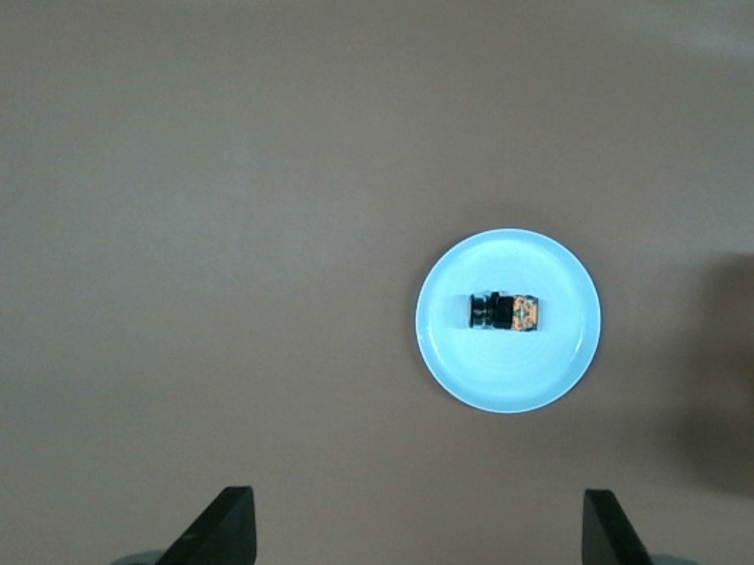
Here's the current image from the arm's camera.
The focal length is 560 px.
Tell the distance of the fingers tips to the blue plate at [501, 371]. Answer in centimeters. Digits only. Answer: 41.8
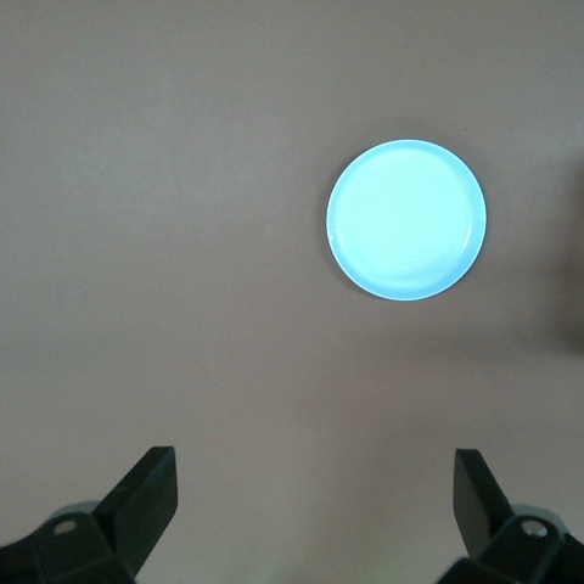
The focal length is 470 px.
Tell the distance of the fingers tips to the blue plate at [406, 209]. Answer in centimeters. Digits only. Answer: 43.8
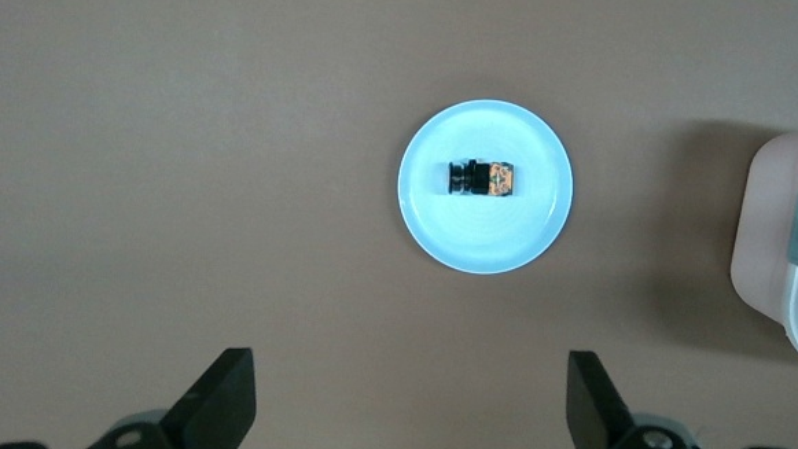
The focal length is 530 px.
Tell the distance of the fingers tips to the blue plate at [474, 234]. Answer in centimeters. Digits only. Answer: 42.2
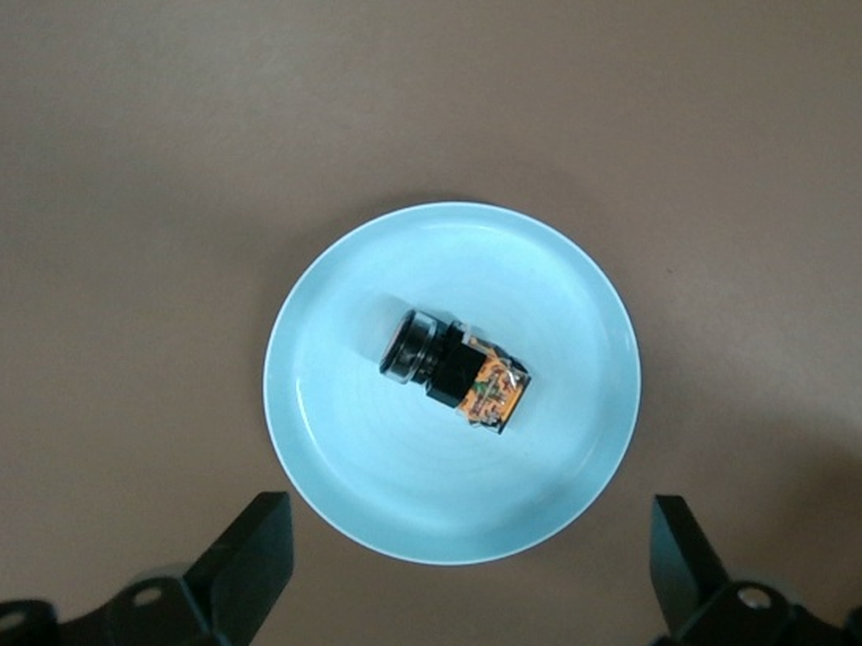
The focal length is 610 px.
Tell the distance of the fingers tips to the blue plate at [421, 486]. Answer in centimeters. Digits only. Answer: 16.9
